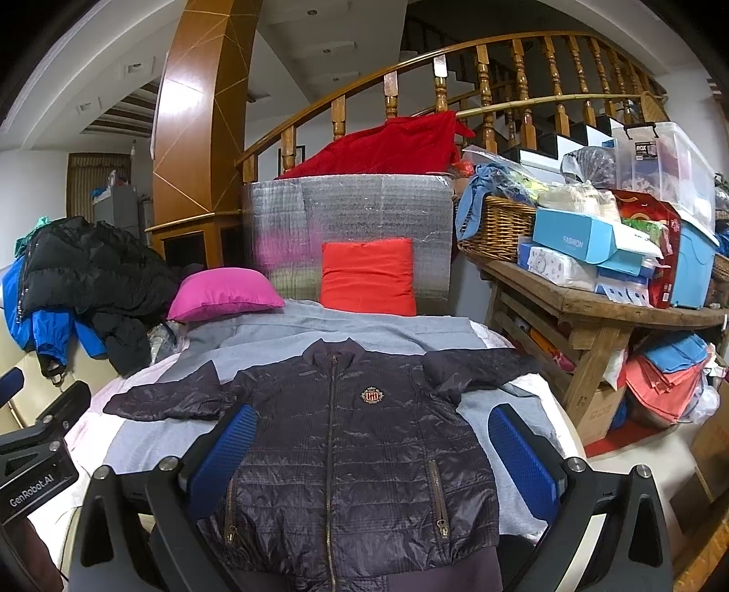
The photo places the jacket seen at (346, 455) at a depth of 43.1 centimeters.
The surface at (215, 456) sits 8.1 centimeters from the camera.
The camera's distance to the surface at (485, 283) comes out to 133.5 centimeters.
